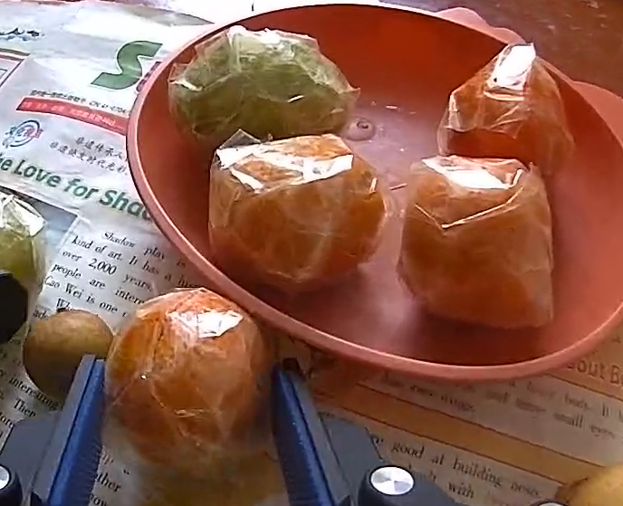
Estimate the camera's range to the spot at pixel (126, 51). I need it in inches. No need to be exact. 8 inches
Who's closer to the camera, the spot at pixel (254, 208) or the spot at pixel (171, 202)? the spot at pixel (254, 208)
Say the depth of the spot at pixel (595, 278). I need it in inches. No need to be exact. 5 inches
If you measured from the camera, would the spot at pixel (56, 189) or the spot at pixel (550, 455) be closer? the spot at pixel (550, 455)
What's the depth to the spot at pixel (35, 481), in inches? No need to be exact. 3 inches
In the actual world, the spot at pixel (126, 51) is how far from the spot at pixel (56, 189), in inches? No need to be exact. 3 inches
